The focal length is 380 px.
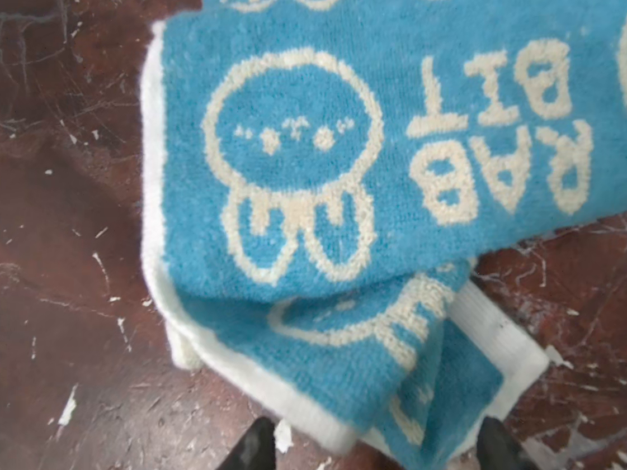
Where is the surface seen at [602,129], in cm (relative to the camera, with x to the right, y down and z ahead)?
(8.3, -2.9, 9.6)

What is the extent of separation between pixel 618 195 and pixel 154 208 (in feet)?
0.43

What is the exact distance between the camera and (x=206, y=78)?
0.364 feet

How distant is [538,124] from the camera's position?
0.10 m

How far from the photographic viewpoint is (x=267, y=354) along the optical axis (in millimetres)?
92

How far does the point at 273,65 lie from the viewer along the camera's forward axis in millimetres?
111

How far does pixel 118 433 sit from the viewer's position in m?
0.15

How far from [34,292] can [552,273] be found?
20.4 centimetres

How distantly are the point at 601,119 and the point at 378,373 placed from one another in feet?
0.30

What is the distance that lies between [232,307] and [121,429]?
0.270 ft

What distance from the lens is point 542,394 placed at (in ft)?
0.37

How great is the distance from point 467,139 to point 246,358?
0.08 meters

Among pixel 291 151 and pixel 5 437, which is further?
pixel 5 437

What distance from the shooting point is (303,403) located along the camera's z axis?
84 millimetres

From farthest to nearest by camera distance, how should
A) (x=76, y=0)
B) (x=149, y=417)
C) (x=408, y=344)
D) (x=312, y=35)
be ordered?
1. (x=76, y=0)
2. (x=149, y=417)
3. (x=312, y=35)
4. (x=408, y=344)

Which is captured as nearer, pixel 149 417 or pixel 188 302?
pixel 188 302

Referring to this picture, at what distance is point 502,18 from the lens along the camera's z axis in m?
0.10

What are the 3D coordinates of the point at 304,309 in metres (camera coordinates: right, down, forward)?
(-0.002, 0.019, 0.105)

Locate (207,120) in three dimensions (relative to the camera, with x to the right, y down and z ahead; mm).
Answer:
(-28, -30, 109)

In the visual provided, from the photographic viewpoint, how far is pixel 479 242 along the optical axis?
9.5 centimetres

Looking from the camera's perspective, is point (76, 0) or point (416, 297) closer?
point (416, 297)

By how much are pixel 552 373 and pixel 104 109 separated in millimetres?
214

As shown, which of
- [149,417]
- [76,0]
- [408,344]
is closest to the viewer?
[408,344]
